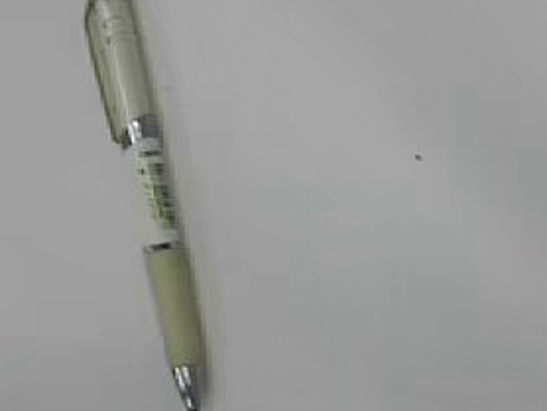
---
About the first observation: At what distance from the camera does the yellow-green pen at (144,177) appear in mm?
318
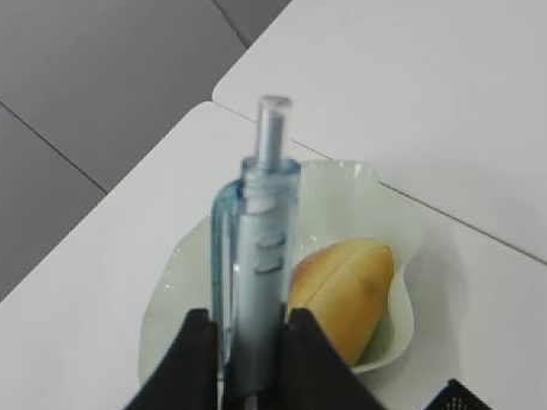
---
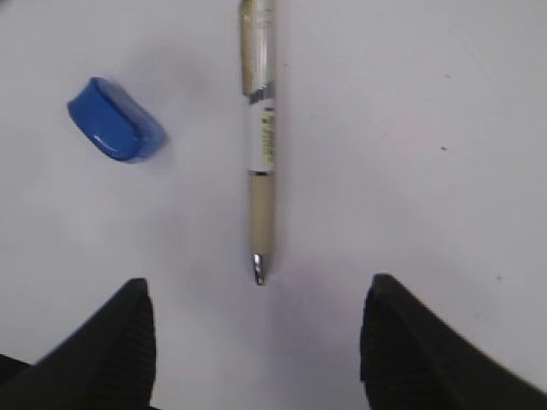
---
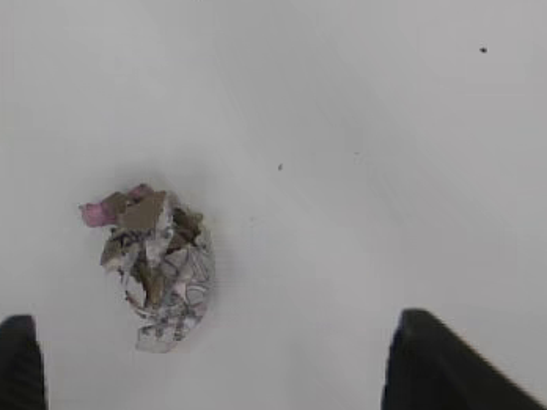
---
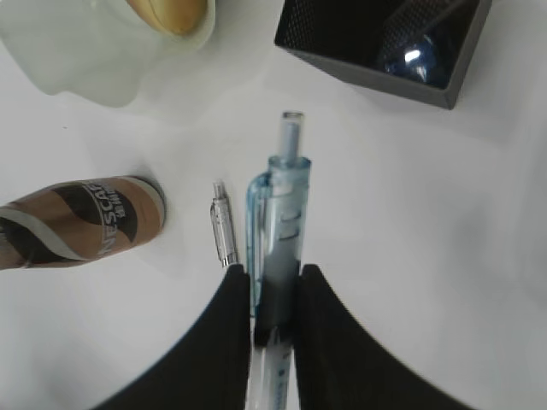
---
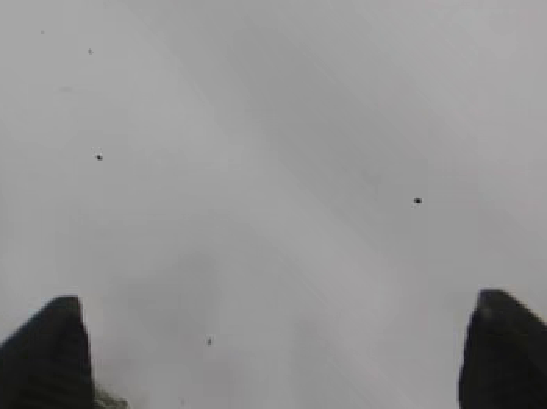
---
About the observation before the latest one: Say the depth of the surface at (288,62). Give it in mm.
285
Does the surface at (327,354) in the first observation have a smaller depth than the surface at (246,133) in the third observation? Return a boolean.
False
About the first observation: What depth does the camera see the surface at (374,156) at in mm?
308
